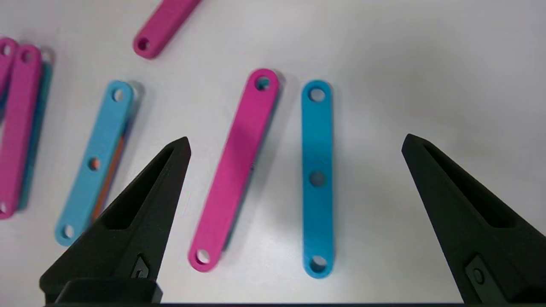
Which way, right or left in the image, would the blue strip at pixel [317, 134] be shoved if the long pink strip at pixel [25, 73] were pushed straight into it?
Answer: right
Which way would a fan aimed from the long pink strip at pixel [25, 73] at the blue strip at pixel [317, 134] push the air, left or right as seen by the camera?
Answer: right
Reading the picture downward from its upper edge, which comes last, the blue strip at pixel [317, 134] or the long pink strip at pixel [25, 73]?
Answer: the blue strip
